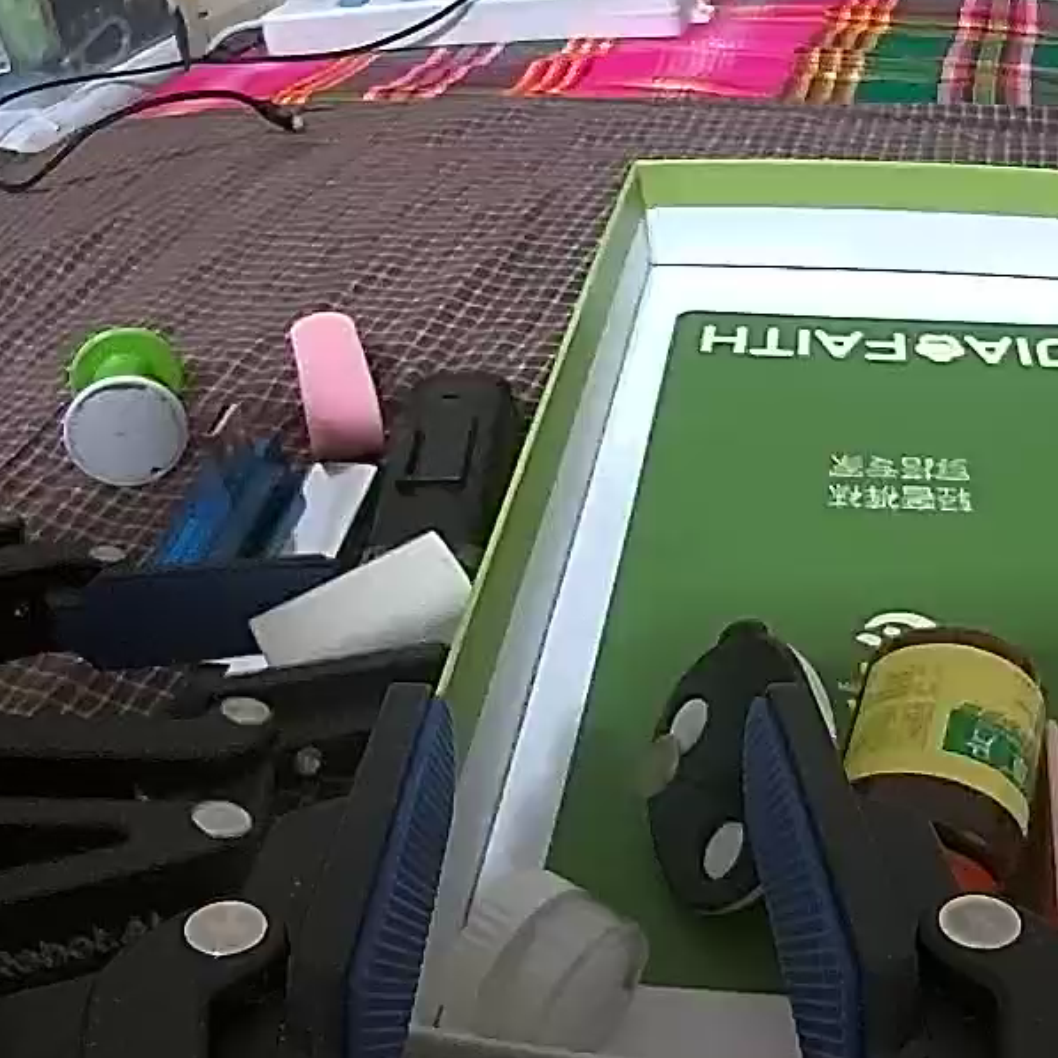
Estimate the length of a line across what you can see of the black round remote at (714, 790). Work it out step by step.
Actual size ≈ 4.5 cm
Endpoints: (673, 897), (775, 636)
Size in the image = √((775 - 673)² + (897 - 636)²) = 280 px
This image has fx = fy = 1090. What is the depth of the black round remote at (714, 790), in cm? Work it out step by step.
Distance = focal length · actual size / size in the image = 1090 · 4.5 / 280 = 17.5 cm
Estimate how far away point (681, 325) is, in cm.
29.4
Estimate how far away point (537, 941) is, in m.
0.14
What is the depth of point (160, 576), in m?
0.18
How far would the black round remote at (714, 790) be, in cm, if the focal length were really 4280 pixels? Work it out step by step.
Distance = focal length · actual size / size in the image = 4280 · 4.5 / 280 = 68.8 cm
